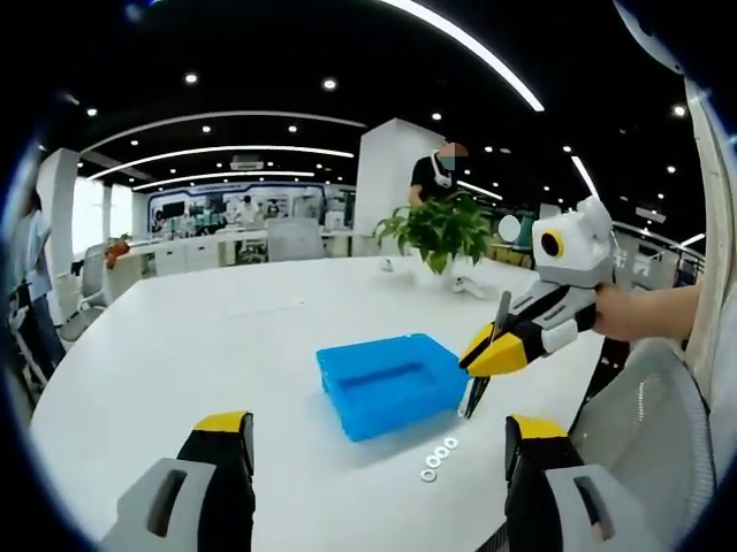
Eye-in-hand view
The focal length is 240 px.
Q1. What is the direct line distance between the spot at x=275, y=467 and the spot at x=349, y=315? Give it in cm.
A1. 38.7 cm

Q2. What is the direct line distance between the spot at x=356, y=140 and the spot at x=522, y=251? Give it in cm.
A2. 374.3 cm

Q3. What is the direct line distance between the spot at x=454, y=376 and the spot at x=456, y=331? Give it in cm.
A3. 20.8 cm

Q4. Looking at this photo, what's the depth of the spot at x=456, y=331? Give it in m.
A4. 0.497 m

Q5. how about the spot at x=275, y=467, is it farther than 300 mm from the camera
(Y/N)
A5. N

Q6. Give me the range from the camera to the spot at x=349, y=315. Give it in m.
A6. 0.539 m

